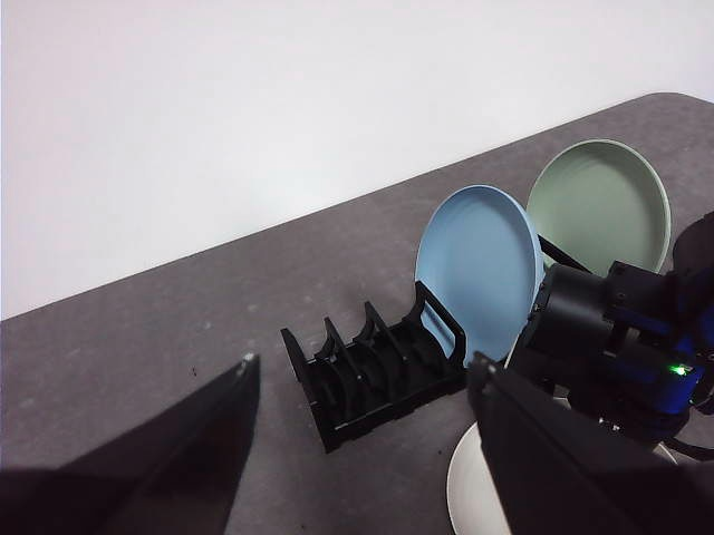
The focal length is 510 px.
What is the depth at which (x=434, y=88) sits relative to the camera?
0.883m

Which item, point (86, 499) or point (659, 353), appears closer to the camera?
point (86, 499)

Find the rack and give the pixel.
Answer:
(367, 380)

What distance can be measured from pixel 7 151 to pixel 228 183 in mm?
298

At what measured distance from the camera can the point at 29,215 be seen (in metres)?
0.740

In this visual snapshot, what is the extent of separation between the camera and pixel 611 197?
0.582 metres

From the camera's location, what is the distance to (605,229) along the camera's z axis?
589 millimetres

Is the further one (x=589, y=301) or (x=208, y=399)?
(x=589, y=301)

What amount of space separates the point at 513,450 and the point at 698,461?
46.1cm

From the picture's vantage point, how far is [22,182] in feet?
2.346

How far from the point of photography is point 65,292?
82.0 cm

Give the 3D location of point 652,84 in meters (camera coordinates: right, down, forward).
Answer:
(0.595, -0.383, 1.057)

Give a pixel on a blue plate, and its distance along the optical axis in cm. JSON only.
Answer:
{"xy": [479, 269], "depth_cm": 57.3}

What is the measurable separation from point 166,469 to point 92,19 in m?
0.738

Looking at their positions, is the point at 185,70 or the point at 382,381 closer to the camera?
the point at 382,381

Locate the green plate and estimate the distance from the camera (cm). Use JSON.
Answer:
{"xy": [601, 205], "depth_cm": 59.3}

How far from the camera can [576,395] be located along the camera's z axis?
0.326 metres

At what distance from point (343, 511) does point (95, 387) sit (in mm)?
374

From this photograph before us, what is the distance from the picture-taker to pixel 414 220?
84.4 centimetres

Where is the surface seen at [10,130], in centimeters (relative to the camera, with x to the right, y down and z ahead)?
(-47.5, -18.4, 67.9)
